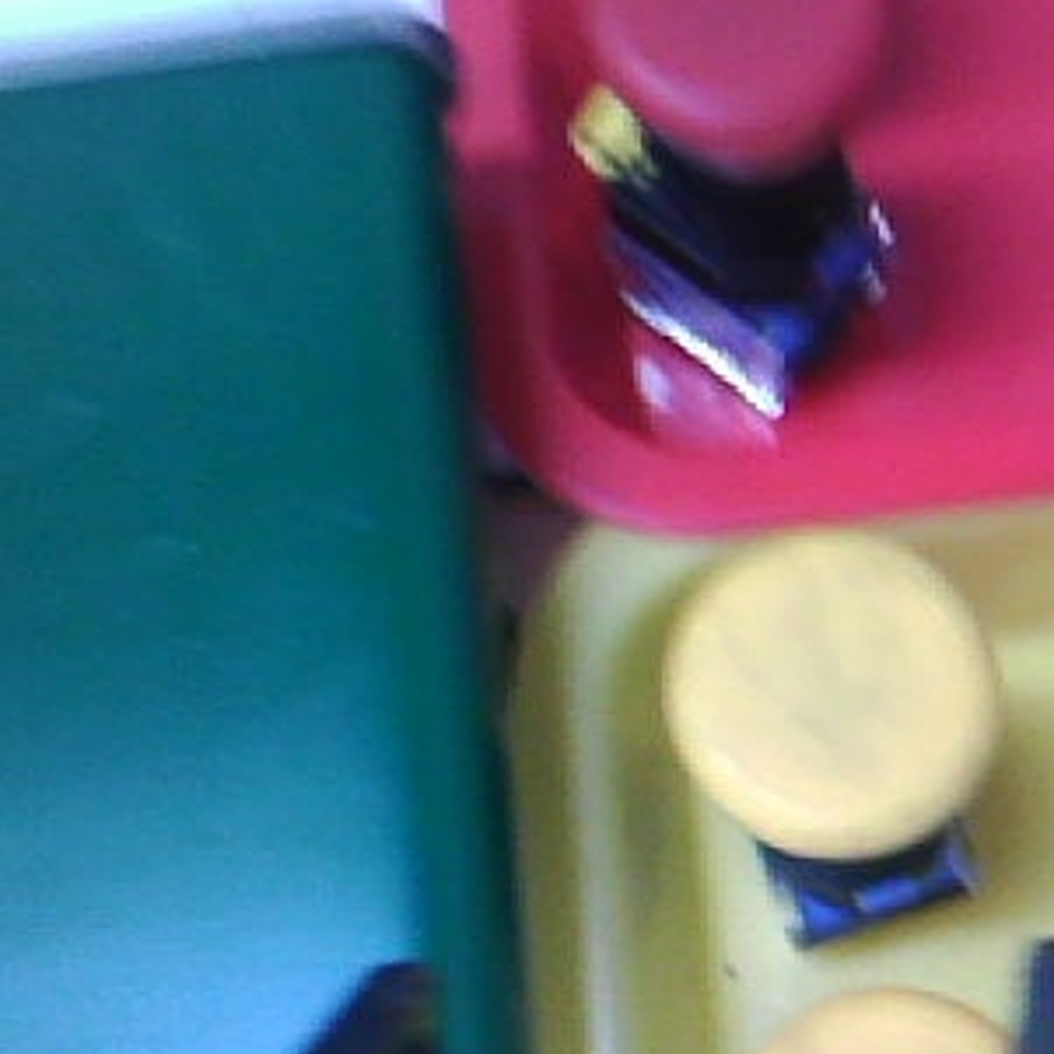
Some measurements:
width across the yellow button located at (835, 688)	39 mm
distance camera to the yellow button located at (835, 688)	195 mm
